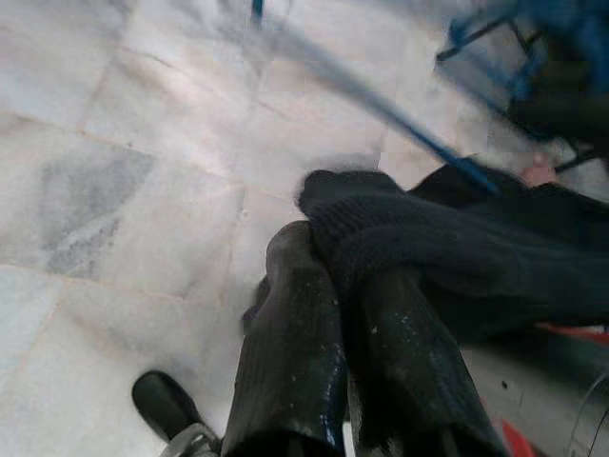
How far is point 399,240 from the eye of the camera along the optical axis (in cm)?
7.3

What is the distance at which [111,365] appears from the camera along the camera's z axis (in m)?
0.599

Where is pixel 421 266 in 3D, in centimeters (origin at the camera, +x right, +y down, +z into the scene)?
(2.4, 0.7, 7.7)

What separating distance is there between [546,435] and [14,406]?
66.4 cm

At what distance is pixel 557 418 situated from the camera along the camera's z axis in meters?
0.236

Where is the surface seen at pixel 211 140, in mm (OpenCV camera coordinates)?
(-177, -175, 724)

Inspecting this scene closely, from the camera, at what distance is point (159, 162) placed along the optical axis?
0.677 m

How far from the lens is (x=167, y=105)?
698mm

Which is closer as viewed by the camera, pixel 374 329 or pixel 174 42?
pixel 374 329

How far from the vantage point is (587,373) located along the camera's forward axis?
0.233 meters

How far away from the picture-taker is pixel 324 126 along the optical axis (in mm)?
828

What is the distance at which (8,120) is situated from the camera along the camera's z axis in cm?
60.0

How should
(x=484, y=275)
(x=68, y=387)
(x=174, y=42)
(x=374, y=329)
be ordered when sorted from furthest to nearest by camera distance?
(x=174, y=42)
(x=68, y=387)
(x=484, y=275)
(x=374, y=329)

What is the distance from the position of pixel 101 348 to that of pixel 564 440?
2.003 ft

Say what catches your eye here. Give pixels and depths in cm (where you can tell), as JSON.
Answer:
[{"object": "blurred blue hanger", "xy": [381, 100]}, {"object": "marble floor", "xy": [125, 143], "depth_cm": 66.0}]

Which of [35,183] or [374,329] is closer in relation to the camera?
[374,329]

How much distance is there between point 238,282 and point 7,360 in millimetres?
362

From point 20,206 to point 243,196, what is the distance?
361 mm
